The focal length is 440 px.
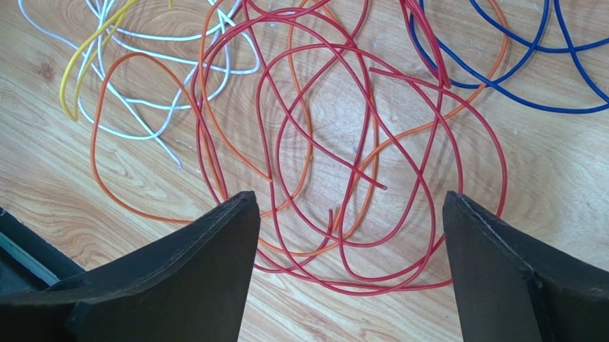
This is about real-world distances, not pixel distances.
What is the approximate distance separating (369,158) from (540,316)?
0.15 meters

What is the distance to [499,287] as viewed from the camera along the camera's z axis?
0.289ft

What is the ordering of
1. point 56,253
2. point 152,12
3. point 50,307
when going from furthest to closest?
point 56,253
point 152,12
point 50,307

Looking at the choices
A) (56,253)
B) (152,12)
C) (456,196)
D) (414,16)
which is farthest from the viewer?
(56,253)

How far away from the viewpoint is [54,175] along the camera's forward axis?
1.085 feet

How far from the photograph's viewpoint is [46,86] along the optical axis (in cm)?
32.6

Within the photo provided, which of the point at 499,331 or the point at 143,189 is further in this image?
the point at 143,189

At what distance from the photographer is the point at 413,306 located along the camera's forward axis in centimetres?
21.4

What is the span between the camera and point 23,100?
0.34 meters

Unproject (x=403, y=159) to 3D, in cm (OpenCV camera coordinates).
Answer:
(4.9, -0.6, 20.9)

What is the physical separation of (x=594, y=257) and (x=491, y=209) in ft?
0.15

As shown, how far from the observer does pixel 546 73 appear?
0.577 feet

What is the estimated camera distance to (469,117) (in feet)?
0.63

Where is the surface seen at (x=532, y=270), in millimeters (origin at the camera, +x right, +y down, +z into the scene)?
(41, 18, 76)

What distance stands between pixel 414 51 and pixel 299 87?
2.50 inches

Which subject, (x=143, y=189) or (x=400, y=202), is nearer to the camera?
(x=400, y=202)

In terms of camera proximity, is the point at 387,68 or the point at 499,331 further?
the point at 387,68

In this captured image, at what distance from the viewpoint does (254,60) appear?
0.800 feet

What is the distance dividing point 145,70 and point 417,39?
6.77 inches

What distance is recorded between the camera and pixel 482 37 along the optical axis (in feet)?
0.61

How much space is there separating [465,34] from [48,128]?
0.29 metres

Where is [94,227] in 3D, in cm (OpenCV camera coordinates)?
(-14.1, 3.8, 31.6)

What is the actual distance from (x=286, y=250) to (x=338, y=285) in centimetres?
3.3
